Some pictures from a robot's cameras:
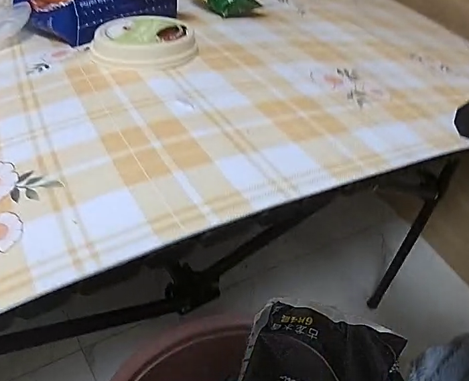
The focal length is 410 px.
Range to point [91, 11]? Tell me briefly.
The scene depth at point [91, 11] is 0.317 m.

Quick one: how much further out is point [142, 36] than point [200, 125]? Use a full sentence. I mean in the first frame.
The depth of point [142, 36] minus the depth of point [200, 125] comes out to 0.056 m.

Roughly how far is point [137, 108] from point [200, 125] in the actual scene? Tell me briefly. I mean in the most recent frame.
Straight-line distance, point [137, 108] to point [200, 125]: 0.044 m.

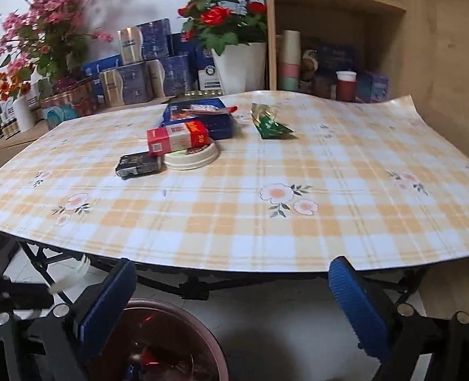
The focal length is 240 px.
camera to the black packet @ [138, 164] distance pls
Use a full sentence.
The distance from the camera to the black packet @ [138, 164] comes out to 0.313 m.

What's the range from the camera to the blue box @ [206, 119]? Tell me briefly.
The depth of the blue box @ [206, 119] is 0.389 m.

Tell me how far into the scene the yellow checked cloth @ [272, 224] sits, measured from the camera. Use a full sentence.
Measured from the camera, the yellow checked cloth @ [272, 224] is 0.233 m away.

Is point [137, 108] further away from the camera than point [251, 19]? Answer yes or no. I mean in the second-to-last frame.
no

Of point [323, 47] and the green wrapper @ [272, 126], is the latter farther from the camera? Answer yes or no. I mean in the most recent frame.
no

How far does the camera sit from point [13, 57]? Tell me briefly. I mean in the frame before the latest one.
Looking through the camera, point [13, 57] is about 0.308 m away.

